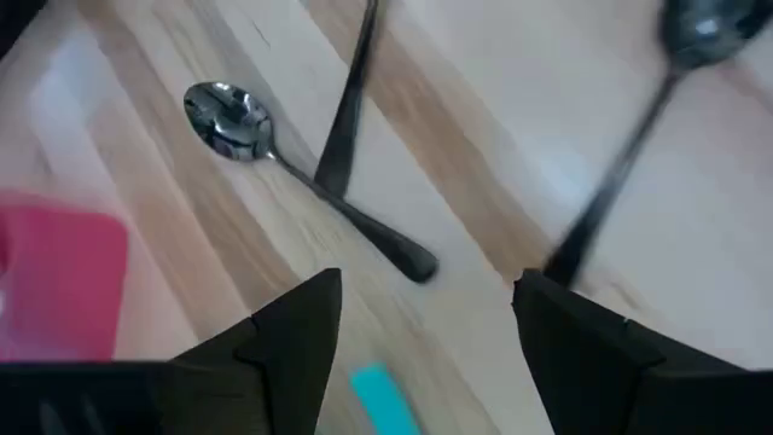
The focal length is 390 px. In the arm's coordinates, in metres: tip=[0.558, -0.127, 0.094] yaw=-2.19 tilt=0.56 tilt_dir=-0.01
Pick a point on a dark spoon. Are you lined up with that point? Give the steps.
Dark spoon: at (709, 28)
Where the gripper would land: (475, 273)
Error right in the picture: about 0.099 m
Error up in the picture: about 0.101 m
Picture right, in the arm's axes = (cos(yaw), sin(yaw)) = (cos(-2.19), sin(-2.19)) = (-0.580, -0.814)
Picture up, in the arm's axes = (-sin(yaw), cos(yaw)) = (0.814, -0.580)
Move = error right * picture right + error up * picture up = 0.099 * (-0.580, -0.814) + 0.101 * (0.814, -0.580) = (0.025, -0.139) m
New position = tip + move = (0.558, -0.127) + (0.025, -0.139) = (0.583, -0.266) m
Distance to move = sqrt(0.025^2 + (-0.139)^2) = 0.141 m
Lined up (within 0.02 m)? 0.141 >= 0.02, so no
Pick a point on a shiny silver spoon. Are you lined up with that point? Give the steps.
Shiny silver spoon: at (230, 119)
Where the gripper would land: (475, 273)
Error right in the picture: about -0.138 m
Error up in the picture: about 0.088 m
Picture right, in the arm's axes = (cos(yaw), sin(yaw)) = (cos(-2.19), sin(-2.19)) = (-0.580, -0.814)
Picture up, in the arm's axes = (-sin(yaw), cos(yaw)) = (0.814, -0.580)
Move = error right * picture right + error up * picture up = -0.138 * (-0.580, -0.814) + 0.088 * (0.814, -0.580) = (0.152, 0.061) m
New position = tip + move = (0.558, -0.127) + (0.152, 0.061) = (0.710, -0.066) m
Distance to move = sqrt(0.152^2 + 0.061^2) = 0.164 m
Lined up (within 0.02 m)? 0.164 >= 0.02, so no
